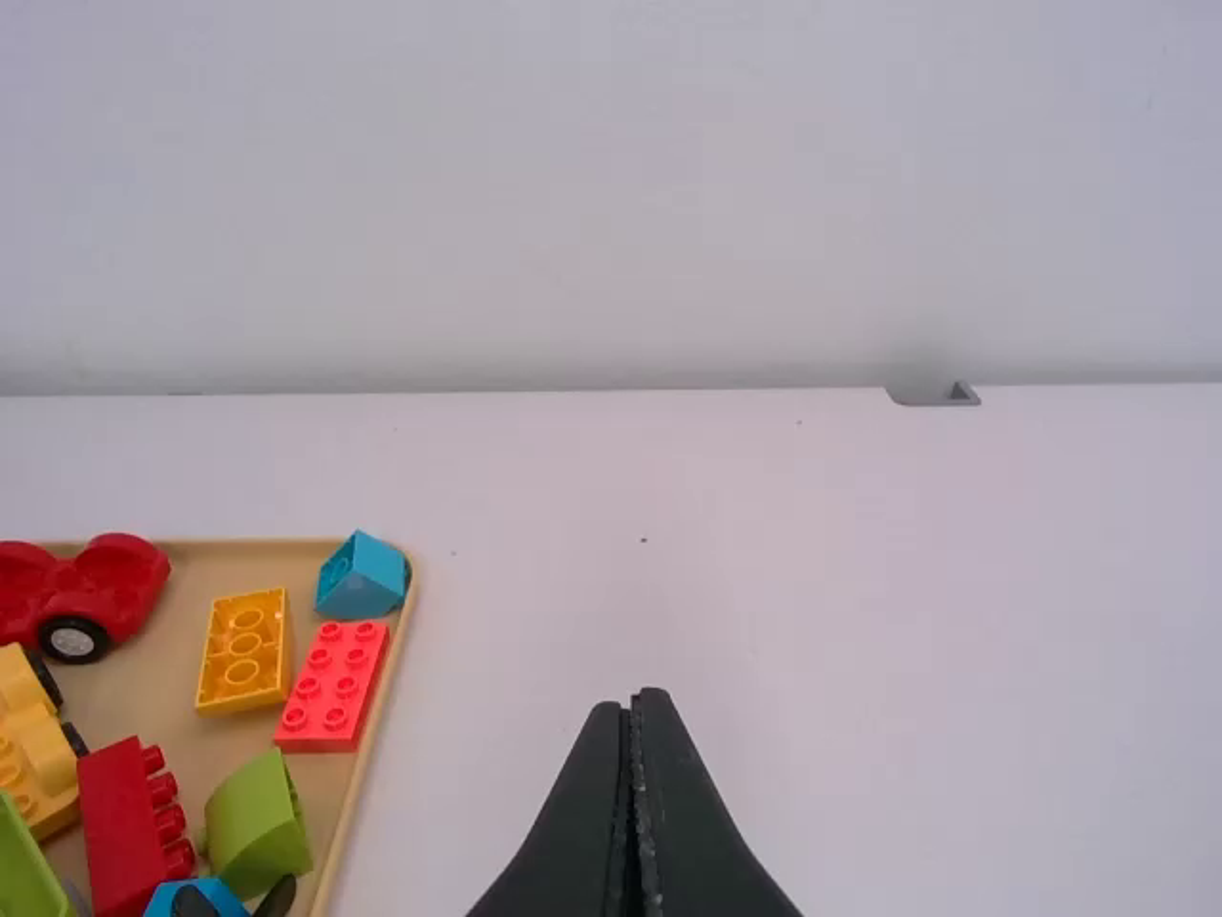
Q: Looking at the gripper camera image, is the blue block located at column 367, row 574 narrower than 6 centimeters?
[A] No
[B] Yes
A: B
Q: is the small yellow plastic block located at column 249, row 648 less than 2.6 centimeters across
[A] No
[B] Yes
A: A
